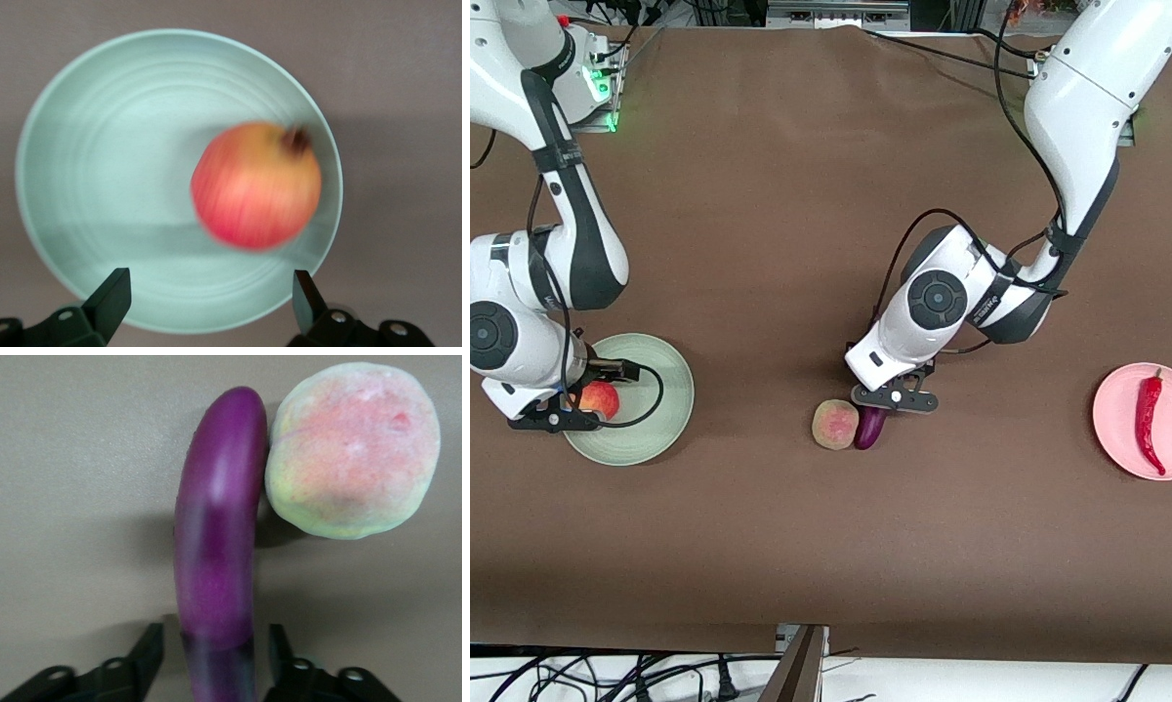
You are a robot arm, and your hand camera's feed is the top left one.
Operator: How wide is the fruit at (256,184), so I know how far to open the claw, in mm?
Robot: 81
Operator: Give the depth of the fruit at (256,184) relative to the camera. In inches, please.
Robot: 6.1
